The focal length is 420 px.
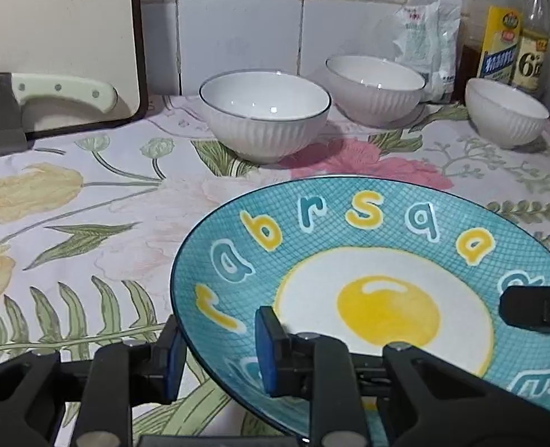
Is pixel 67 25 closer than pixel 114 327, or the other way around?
pixel 114 327

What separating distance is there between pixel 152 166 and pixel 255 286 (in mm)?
212

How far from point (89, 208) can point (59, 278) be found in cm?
7.8

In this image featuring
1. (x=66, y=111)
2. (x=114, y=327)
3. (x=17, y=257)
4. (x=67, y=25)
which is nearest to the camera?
(x=114, y=327)

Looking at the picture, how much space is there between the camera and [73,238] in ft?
0.942

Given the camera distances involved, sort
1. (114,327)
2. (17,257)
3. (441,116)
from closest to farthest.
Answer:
(114,327) < (17,257) < (441,116)

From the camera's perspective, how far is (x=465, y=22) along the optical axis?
525 mm

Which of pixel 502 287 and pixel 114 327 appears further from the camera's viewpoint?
pixel 114 327

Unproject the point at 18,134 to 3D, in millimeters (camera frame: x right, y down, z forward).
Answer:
(-263, -95, 372)

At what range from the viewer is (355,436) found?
6.4 cm

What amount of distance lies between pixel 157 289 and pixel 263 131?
0.502ft

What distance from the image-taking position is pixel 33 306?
23.5 cm

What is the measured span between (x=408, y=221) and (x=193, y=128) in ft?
0.862

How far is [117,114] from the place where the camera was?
0.418 metres

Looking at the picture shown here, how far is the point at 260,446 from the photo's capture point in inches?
2.39

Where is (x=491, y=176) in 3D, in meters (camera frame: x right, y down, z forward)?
(0.234, -0.050, 0.409)

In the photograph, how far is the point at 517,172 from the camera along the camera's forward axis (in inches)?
16.66

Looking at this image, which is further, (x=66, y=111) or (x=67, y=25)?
(x=66, y=111)

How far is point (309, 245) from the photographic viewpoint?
0.229m

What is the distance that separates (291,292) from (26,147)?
0.341 m

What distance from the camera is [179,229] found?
30.5cm

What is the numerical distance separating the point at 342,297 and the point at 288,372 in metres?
0.099

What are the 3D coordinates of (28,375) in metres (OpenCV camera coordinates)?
(-0.052, 0.033, 0.075)
